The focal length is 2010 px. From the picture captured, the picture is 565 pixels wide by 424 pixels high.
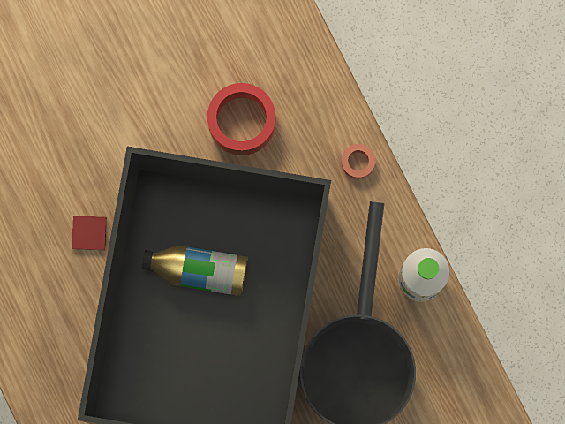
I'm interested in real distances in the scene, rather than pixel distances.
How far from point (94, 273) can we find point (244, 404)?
30.1cm

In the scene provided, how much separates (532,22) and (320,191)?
123.4cm

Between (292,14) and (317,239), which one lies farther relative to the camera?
(292,14)

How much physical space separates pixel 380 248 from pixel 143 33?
1.620ft

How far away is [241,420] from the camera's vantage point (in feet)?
9.93

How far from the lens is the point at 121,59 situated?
3.10 m

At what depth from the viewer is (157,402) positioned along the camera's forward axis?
3.03 meters

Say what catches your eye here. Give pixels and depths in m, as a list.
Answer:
- bottle [423,275]: 2.896 m

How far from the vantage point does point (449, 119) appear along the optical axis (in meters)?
4.04

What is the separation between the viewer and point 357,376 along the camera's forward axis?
9.960 feet

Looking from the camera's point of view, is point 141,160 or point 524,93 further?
point 524,93

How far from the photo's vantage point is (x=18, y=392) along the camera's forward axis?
3.04 m

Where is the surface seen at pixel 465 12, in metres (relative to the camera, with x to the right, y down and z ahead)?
(0.371, -0.403, 4.072)

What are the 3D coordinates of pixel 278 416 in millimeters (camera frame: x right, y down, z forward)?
(-6, 308, 3029)

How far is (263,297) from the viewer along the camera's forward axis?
3052 millimetres

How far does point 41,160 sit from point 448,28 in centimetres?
124.6

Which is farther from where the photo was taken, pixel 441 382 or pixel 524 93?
pixel 524 93

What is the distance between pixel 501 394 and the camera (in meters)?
3.04
